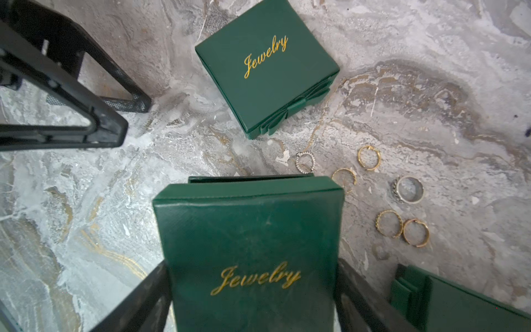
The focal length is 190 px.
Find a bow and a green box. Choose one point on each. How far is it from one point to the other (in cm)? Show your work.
Bow: at (297, 107), depth ≈ 14.5 cm
Green box: at (249, 244), depth ≈ 8.0 cm
Offset in the image plane ≈ 8.1 cm
Depth offset = 14.5 - 8.0 = 6.5 cm
Distance = sqrt(offset in the image plane^2 + depth offset^2) = sqrt(8.1^2 + 6.5^2) = 10.4 cm
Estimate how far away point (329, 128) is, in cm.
17.1
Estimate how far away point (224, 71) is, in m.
0.149
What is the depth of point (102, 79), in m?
0.201
